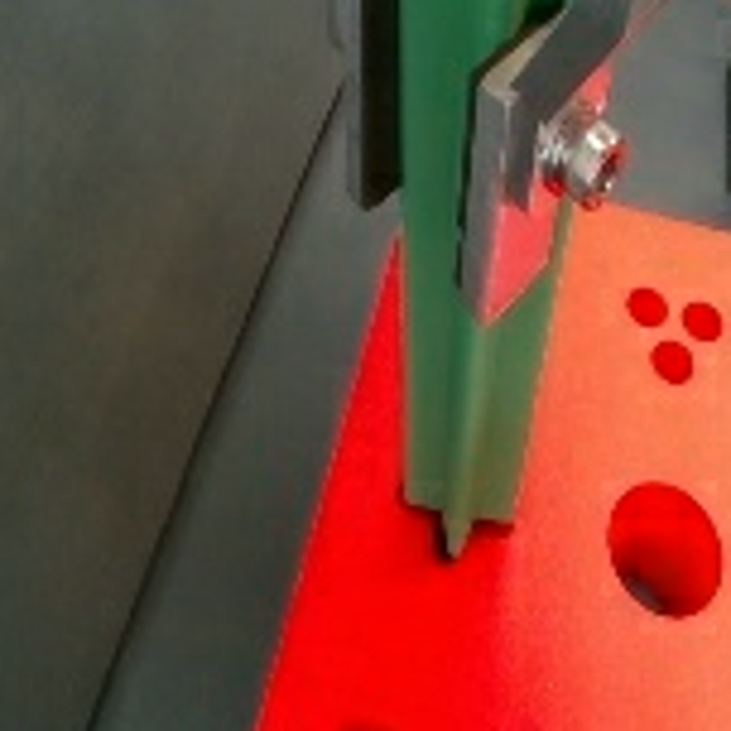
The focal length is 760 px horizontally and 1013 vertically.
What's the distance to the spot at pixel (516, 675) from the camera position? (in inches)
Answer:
8.4 in.
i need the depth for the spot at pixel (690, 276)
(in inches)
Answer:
11.1 in.
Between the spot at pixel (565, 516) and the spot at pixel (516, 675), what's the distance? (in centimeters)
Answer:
4.3 cm.
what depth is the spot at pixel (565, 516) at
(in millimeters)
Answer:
236 mm.
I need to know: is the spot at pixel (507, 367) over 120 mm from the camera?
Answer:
Yes.
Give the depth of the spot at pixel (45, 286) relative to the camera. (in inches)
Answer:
10.8 in.
